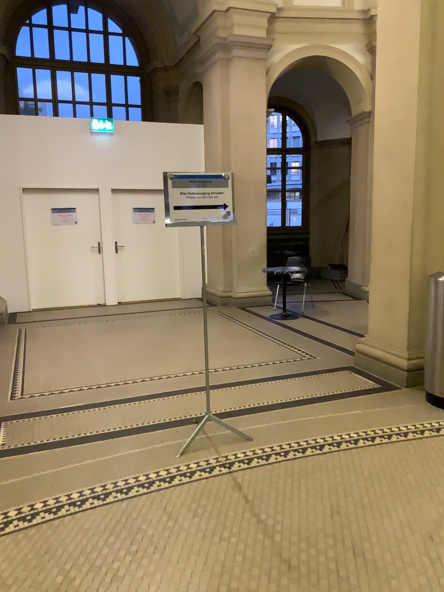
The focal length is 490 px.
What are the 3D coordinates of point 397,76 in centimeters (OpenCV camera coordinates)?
(148, -178, 411)

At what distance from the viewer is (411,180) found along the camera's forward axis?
4.04m

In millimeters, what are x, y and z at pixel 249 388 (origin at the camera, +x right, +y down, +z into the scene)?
(245, 843, 4184)

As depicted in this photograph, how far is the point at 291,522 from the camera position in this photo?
235cm

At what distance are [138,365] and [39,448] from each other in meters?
1.78

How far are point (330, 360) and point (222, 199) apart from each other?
241cm

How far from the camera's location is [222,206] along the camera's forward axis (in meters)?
3.12

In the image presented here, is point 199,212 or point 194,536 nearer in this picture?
point 194,536

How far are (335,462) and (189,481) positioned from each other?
2.86 feet

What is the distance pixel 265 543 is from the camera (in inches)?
86.7

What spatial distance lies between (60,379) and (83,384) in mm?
271

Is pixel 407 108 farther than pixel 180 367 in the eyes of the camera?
No

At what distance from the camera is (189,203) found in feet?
10.0

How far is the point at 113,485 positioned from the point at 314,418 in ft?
5.00

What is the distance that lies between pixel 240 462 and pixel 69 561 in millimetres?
1136

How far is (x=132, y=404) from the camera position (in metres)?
3.89

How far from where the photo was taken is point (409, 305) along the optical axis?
422cm

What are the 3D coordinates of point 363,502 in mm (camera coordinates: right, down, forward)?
(724, 1082, 2502)

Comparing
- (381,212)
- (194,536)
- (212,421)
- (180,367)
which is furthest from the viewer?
(180,367)

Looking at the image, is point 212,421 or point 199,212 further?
point 212,421

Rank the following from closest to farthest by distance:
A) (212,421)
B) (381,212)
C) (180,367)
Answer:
1. (212,421)
2. (381,212)
3. (180,367)

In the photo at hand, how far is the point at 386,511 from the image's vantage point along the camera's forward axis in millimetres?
2418

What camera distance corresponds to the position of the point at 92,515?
2.44 meters
